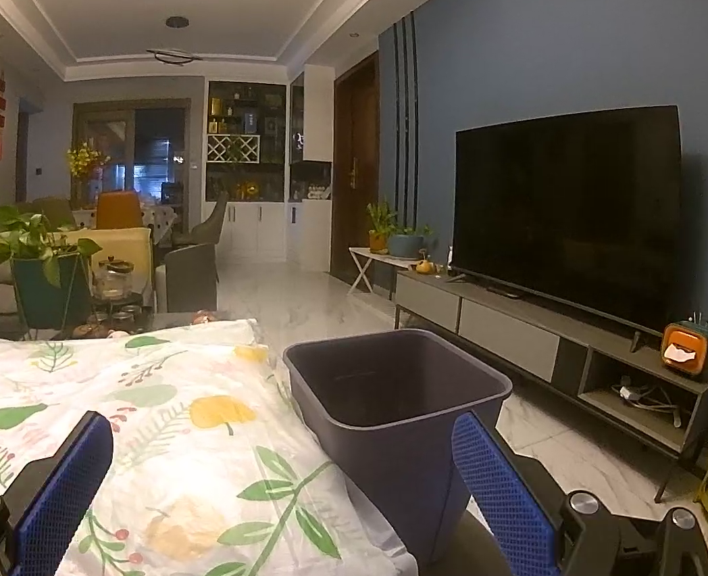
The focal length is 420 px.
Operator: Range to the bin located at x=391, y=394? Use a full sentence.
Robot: The picture puts the bin located at x=391, y=394 at a depth of 62 centimeters.
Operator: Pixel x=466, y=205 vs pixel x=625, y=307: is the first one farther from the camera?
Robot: yes
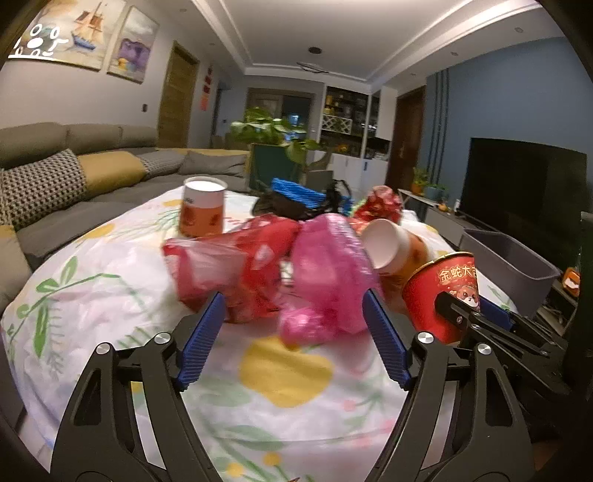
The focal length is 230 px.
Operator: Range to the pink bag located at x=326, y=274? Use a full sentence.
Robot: The picture puts the pink bag located at x=326, y=274 at a depth of 19 centimeters.
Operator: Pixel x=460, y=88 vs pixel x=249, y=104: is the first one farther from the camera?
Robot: no
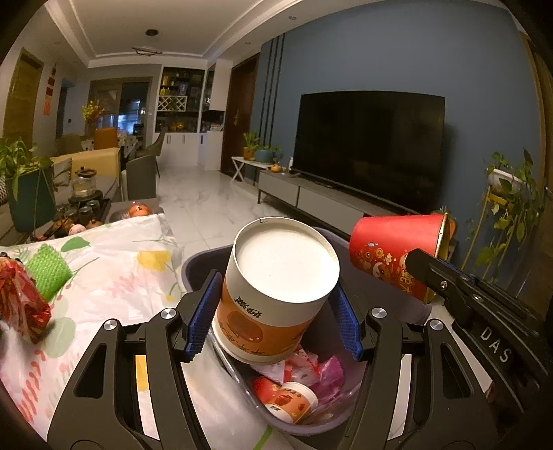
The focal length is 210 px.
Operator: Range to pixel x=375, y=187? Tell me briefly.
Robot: The picture puts pixel x=375, y=187 at a depth of 143 centimeters.
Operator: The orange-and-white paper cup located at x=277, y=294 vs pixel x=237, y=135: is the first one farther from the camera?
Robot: no
